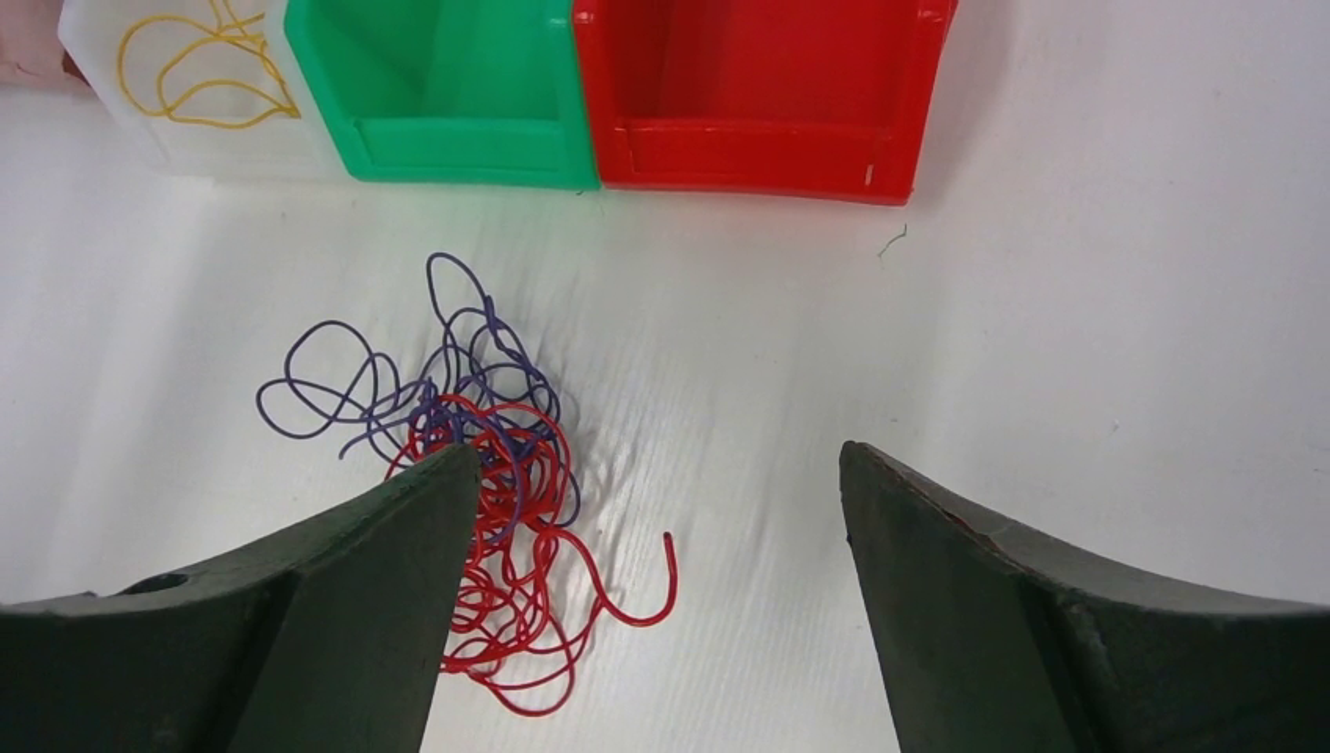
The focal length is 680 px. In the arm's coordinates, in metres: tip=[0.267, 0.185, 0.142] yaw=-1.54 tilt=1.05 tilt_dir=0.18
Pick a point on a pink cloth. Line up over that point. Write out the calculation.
Pink cloth: at (35, 58)
Spot straight below the gripper: (739, 465)
Error right in the picture ≈ -0.370 m
Error up in the picture ≈ 0.216 m
Picture right, in the arm's axes = (cos(yaw), sin(yaw)) = (cos(-1.54), sin(-1.54)) = (0.031, -1.000)
Picture up, in the arm's axes = (-sin(yaw), cos(yaw)) = (1.000, 0.031)
Move = error right × picture right + error up × picture up = -0.370 × (0.031, -1.000) + 0.216 × (1.000, 0.031) = (0.205, 0.377) m
New position = tip + move = (0.267, 0.185) + (0.205, 0.377) = (0.472, 0.562) m
Length of the move = √(0.205² + 0.377²) = 0.429 m
Lined up before the move (within 0.02 m)? 0.429 ≥ 0.02, so no
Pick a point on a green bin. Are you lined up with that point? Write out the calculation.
Green bin: at (441, 77)
Spot straight below the gripper: (739, 465)
Error right in the picture ≈ -0.142 m
Error up in the picture ≈ 0.188 m
Picture right, in the arm's axes = (cos(yaw), sin(yaw)) = (cos(-1.54), sin(-1.54)) = (0.031, -1.000)
Picture up, in the arm's axes = (-sin(yaw), cos(yaw)) = (1.000, 0.031)
Move = error right × picture right + error up × picture up = -0.142 × (0.031, -1.000) + 0.188 × (1.000, 0.031) = (0.184, 0.148) m
New position = tip + move = (0.267, 0.185) + (0.184, 0.148) = (0.451, 0.333) m
Length of the move = √(0.184² + 0.148²) = 0.236 m
Lined up (within 0.02 m)? 0.236 ≥ 0.02, so no
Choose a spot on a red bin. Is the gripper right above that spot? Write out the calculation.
Red bin: at (759, 94)
Spot straight below the gripper: (739, 465)
Error right in the picture ≈ 0.013 m
Error up in the picture ≈ 0.158 m
Picture right, in the arm's axes = (cos(yaw), sin(yaw)) = (cos(-1.54), sin(-1.54)) = (0.031, -1.000)
Picture up, in the arm's axes = (-sin(yaw), cos(yaw)) = (1.000, 0.031)
Move = error right × picture right + error up × picture up = 0.013 × (0.031, -1.000) + 0.158 × (1.000, 0.031) = (0.158, -0.008) m
New position = tip + move = (0.267, 0.185) + (0.158, -0.008) = (0.425, 0.177) m
Length of the move = √(0.158² + (-0.008)²) = 0.158 m
Lined up (within 0.02 m)? 0.158 ≥ 0.02, so no
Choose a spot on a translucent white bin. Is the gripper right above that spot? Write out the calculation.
Translucent white bin: at (284, 148)
Spot straight below the gripper: (739, 465)
Error right in the picture ≈ -0.200 m
Error up in the picture ≈ 0.143 m
Picture right, in the arm's axes = (cos(yaw), sin(yaw)) = (cos(-1.54), sin(-1.54)) = (0.031, -1.000)
Picture up, in the arm's axes = (-sin(yaw), cos(yaw)) = (1.000, 0.031)
Move = error right × picture right + error up × picture up = -0.200 × (0.031, -1.000) + 0.143 × (1.000, 0.031) = (0.137, 0.204) m
New position = tip + move = (0.267, 0.185) + (0.137, 0.204) = (0.404, 0.389) m
Length of the move = √(0.137² + 0.204²) = 0.246 m
Lined up (within 0.02 m)? 0.246 ≥ 0.02, so no
